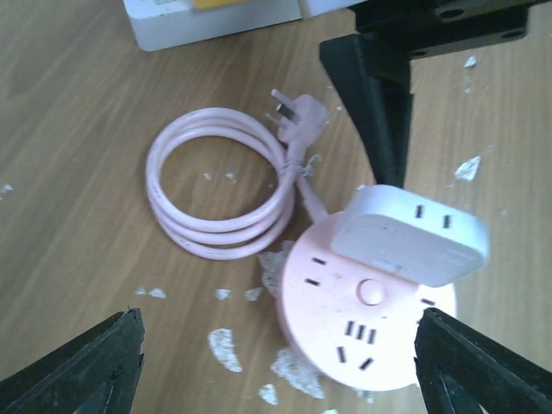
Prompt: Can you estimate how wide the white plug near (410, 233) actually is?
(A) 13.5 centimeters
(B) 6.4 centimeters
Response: B

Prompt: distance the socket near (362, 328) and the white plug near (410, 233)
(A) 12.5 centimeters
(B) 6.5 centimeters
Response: B

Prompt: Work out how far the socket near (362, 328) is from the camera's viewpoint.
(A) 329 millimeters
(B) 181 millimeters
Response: B

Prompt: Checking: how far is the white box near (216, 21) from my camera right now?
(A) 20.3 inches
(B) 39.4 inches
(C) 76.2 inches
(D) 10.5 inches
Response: D

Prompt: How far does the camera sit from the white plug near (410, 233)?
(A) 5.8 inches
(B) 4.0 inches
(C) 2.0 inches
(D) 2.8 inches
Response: A

